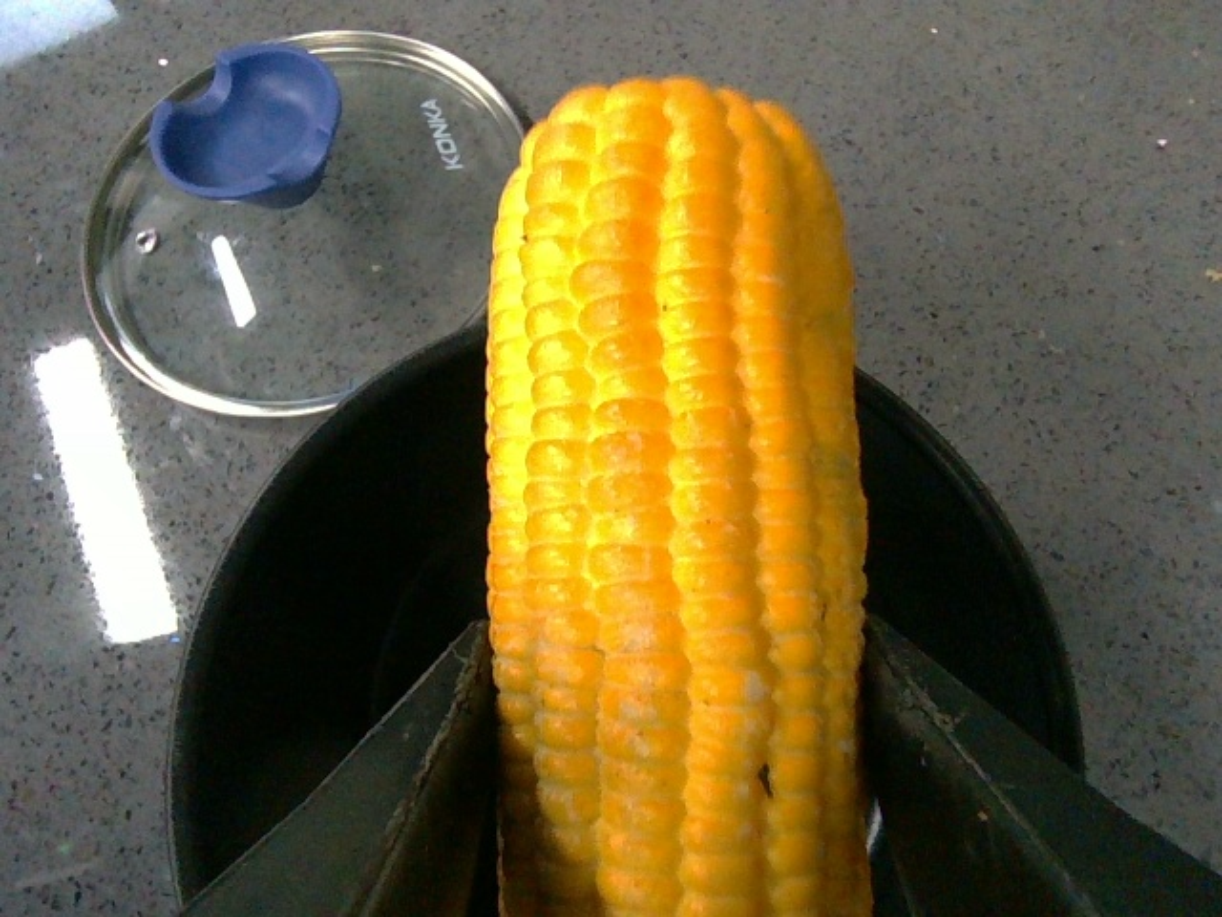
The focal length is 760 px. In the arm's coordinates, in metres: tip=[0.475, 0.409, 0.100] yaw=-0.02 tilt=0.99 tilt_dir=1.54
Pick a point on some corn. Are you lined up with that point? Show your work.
Corn: at (669, 497)
Going straight down, the gripper lands at: (671, 638)
Error right in the image ≈ -0.002 m
Error up in the image ≈ 0.009 m
Image right, in the arm's axes = (cos(yaw), sin(yaw)) = (cos(-0.02), sin(-0.02)) = (1.000, -0.020)
Image up, in the arm's axes = (-sin(yaw), cos(yaw)) = (0.020, 1.000)
Move = error right × image right + error up × image up = -0.002 × (1.000, -0.020) + 0.009 × (0.020, 1.000) = (-0.002, 0.009) m
Goal = tip + move = (0.475, 0.409) + (-0.002, 0.009) = (0.473, 0.418) m
Distance to move = √((-0.002)² + 0.009²) = 0.009 m
Lined up (within 0.02 m)? 0.009 < 0.02, so yes
